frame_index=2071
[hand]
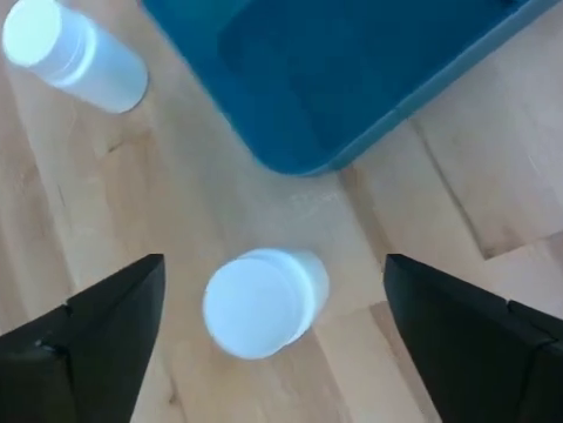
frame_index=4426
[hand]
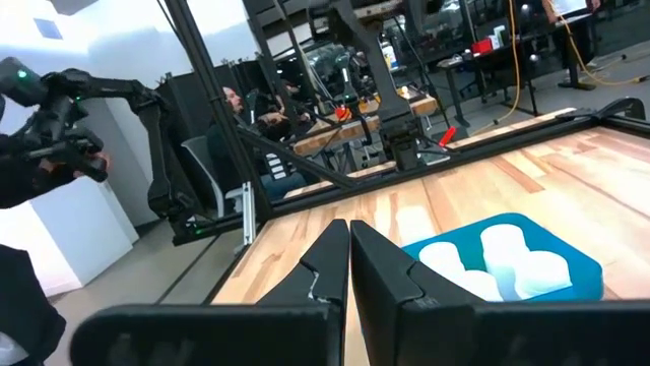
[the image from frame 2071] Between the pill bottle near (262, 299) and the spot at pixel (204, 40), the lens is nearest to the pill bottle near (262, 299).
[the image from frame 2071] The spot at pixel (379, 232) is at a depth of 196 mm.
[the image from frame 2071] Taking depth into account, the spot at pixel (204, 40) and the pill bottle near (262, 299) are 156 mm apart.
